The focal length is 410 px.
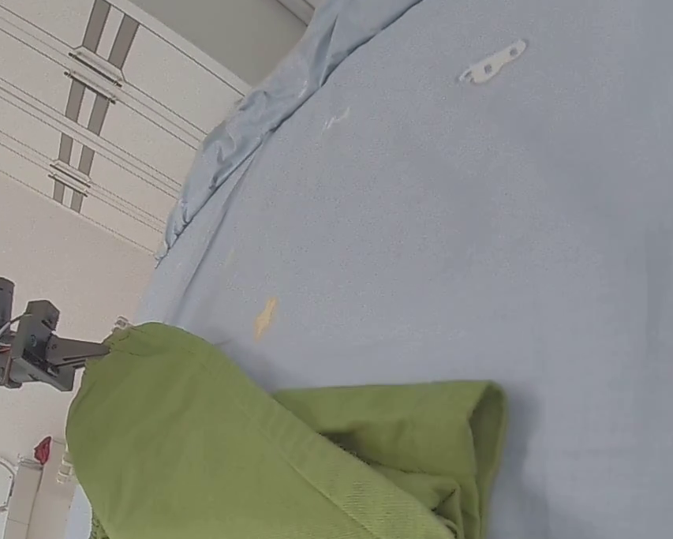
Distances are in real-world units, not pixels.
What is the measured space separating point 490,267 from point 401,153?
0.144m

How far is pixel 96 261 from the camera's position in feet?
8.418

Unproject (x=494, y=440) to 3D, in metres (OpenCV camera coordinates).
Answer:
(0.043, 0.047, 0.101)

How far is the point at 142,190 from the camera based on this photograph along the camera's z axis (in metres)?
2.054

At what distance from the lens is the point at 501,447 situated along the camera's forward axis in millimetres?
102

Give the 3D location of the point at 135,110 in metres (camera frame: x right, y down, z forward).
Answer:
(-0.811, -0.643, 1.610)

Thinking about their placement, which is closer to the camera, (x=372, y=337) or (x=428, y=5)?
(x=372, y=337)

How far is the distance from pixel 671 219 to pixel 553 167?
0.060 metres

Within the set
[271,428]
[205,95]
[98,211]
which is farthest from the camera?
[98,211]

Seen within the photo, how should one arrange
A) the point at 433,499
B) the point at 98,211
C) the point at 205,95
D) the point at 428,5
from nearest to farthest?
the point at 433,499
the point at 428,5
the point at 205,95
the point at 98,211

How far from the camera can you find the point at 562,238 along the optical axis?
5.01 inches

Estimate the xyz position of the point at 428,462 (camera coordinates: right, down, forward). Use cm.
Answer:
(2.4, 5.3, 10.3)

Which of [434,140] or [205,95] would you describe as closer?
[434,140]

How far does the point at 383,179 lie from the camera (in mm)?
269

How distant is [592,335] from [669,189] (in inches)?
2.19

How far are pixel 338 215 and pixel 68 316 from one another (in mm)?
2936

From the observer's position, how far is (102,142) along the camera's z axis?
1.800 meters

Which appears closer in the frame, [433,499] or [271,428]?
[433,499]

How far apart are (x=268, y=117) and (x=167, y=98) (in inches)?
38.28

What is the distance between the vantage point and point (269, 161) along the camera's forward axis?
0.633m

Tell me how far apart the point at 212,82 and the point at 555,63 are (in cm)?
146.7

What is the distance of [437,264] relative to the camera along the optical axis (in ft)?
0.577

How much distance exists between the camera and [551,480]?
0.282 feet
